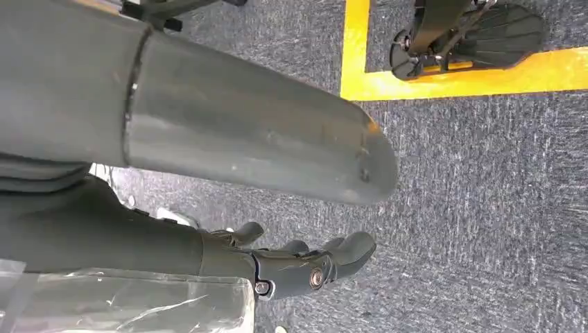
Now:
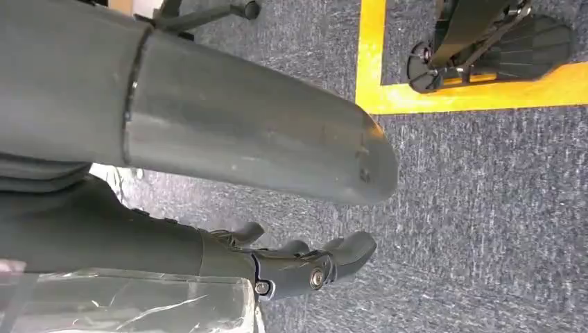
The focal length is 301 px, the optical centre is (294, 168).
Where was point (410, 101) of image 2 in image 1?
[392, 88]
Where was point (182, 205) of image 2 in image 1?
[172, 192]
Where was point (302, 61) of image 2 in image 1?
[290, 48]
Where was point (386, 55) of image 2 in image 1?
[370, 43]
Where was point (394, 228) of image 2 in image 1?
[376, 211]
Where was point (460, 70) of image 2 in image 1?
[438, 58]
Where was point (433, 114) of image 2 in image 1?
[414, 100]
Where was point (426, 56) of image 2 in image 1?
[406, 44]
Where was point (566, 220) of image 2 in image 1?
[533, 200]
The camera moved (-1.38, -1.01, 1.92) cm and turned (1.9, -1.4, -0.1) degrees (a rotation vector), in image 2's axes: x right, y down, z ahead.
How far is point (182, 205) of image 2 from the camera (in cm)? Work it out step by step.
In image 1: (172, 192)
Lens distortion: small
With the camera's turn undone = (172, 192) rotated by (-1.9, 1.4, 0.1) degrees = (180, 202)
Parallax in y = 202 - 205 = -3 px, too small to triangulate
Estimated depth ~ 123.4 cm
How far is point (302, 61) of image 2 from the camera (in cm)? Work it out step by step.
In image 1: (290, 48)
Lens distortion: small
With the camera's turn undone = (290, 48) rotated by (-1.9, 1.4, 0.1) degrees = (298, 59)
Parallax in x = 298 - 302 = -4 px, too small to triangulate
Estimated depth ~ 80.1 cm
